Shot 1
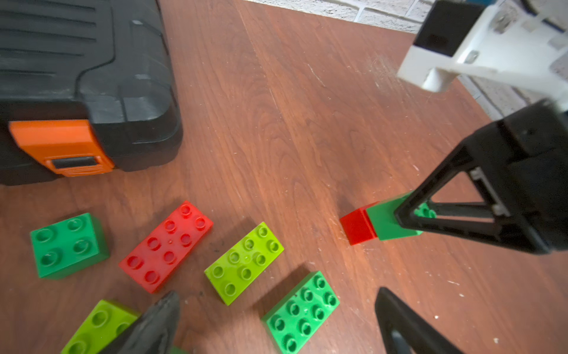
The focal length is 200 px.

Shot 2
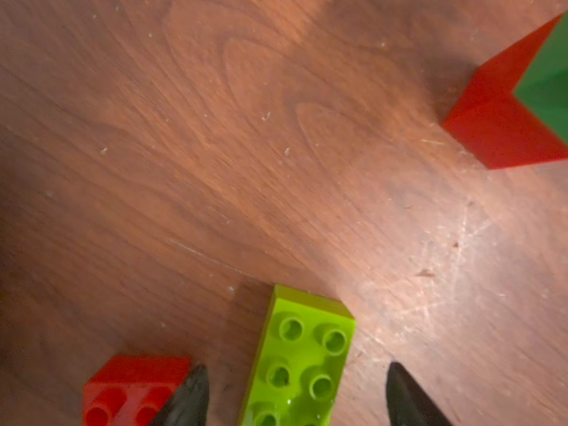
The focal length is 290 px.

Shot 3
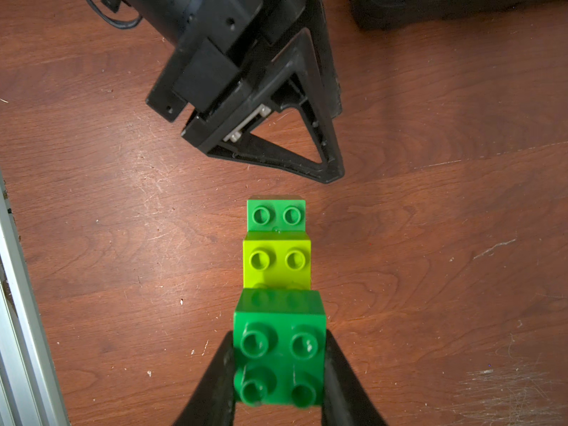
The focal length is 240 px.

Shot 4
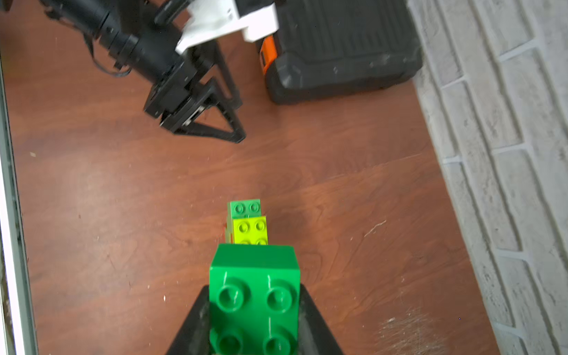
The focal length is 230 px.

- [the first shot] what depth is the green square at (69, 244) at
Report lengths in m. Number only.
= 0.140
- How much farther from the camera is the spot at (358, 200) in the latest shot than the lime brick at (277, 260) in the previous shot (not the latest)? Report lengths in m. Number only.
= 0.352
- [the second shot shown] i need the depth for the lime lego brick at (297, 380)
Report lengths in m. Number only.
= 0.110
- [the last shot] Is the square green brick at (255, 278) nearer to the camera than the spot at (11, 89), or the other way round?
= square green brick at (255, 278)
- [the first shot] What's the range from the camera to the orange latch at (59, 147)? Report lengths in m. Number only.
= 0.130
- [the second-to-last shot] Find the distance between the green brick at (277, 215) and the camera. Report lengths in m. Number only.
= 0.108
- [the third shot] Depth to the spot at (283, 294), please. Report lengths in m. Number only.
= 0.093
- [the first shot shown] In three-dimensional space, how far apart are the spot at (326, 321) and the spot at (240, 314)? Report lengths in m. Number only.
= 0.080
